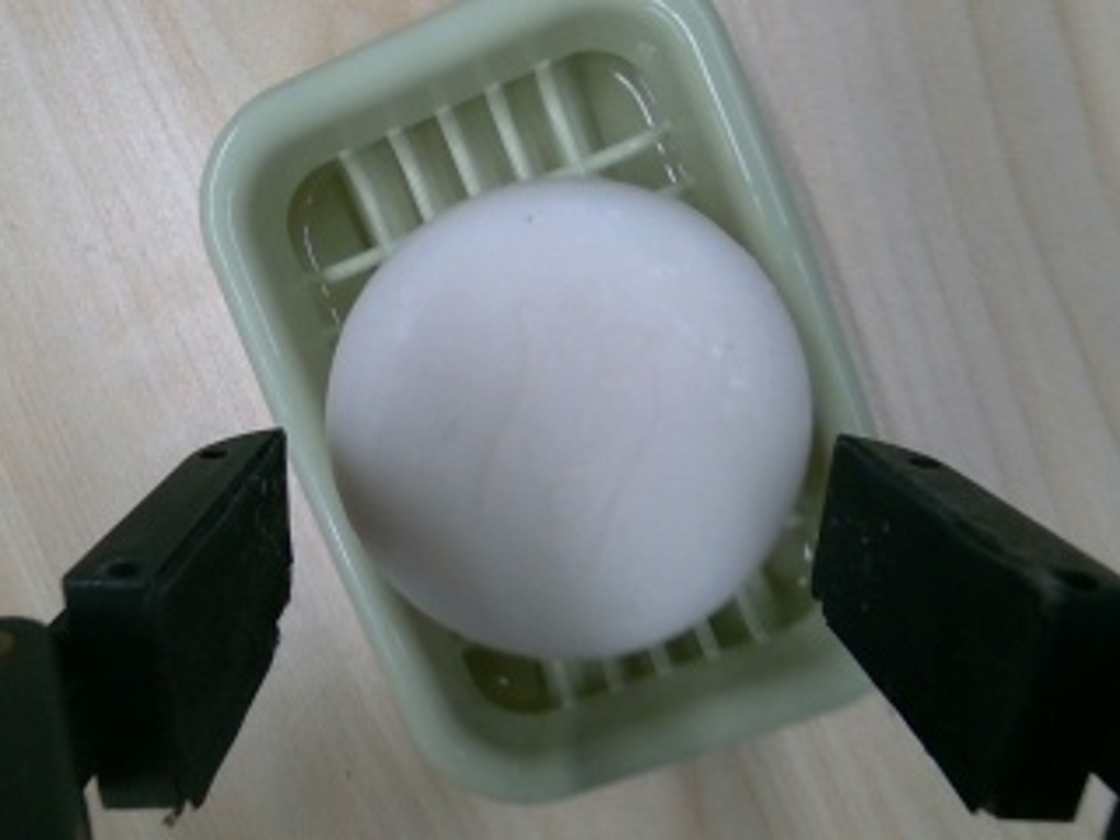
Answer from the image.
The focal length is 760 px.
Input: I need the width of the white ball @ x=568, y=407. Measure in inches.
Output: about 2.5 in
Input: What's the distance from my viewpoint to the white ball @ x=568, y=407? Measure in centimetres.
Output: about 9.7 cm
